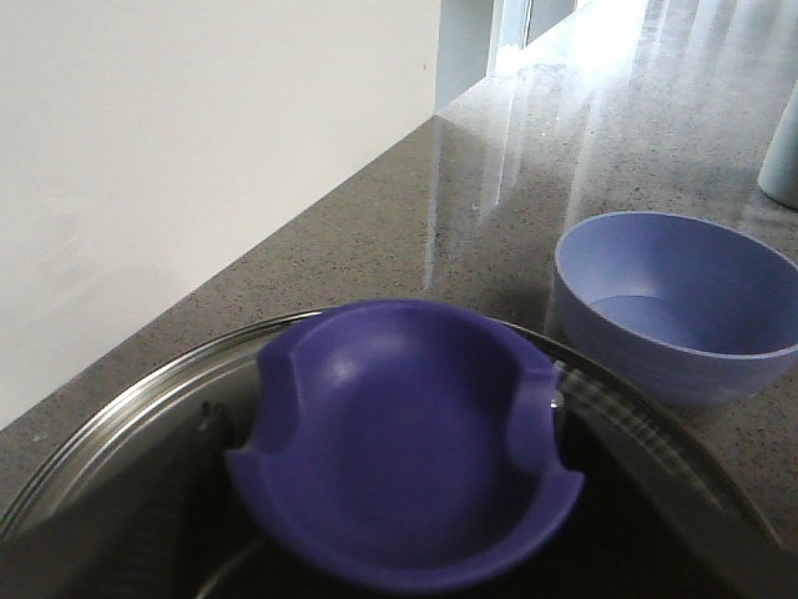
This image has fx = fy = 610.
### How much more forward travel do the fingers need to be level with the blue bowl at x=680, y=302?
29.8cm.

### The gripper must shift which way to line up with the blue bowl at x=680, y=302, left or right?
Right.

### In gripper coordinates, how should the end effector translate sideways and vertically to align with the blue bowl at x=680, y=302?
Right 20.0cm and down 9.8cm.

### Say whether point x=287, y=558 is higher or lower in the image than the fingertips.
Lower.

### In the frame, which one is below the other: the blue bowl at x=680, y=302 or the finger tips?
The finger tips.

